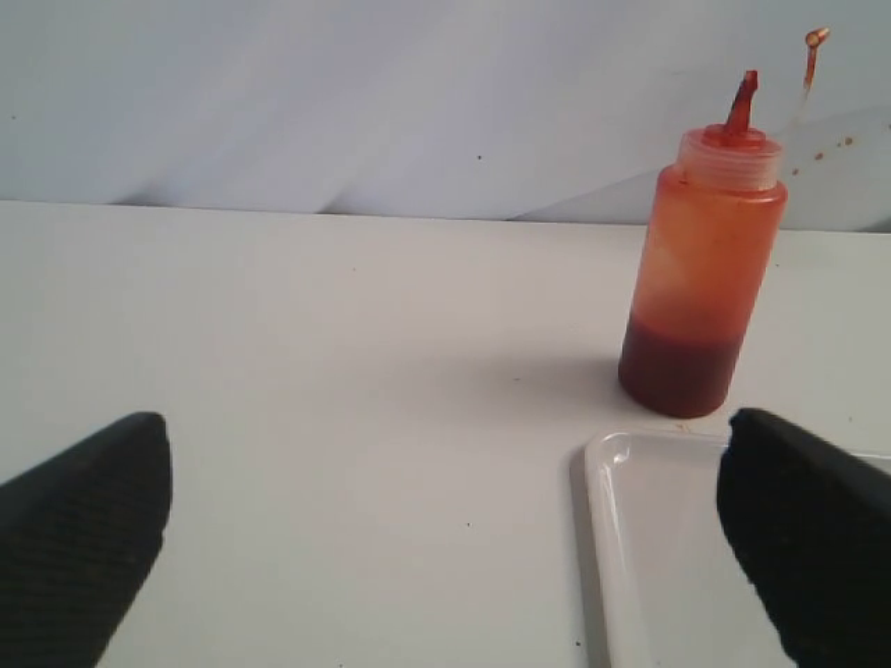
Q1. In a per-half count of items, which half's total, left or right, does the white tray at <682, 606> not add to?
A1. Left

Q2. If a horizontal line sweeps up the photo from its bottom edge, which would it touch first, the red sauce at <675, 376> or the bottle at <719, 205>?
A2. The red sauce

